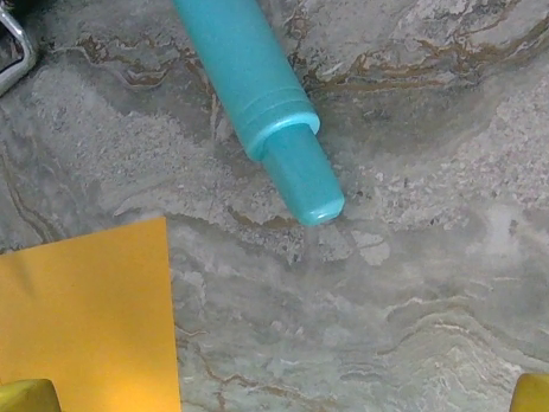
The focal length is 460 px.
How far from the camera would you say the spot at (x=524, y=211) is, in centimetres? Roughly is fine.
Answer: 15 centimetres
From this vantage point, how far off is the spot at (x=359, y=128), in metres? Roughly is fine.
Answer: 0.19 metres
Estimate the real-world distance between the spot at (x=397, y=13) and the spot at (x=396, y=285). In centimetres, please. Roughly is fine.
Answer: 11 centimetres
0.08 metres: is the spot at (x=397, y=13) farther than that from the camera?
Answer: yes
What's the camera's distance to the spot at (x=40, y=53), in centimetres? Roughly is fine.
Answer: 31 centimetres
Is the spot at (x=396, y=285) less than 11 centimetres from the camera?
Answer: no
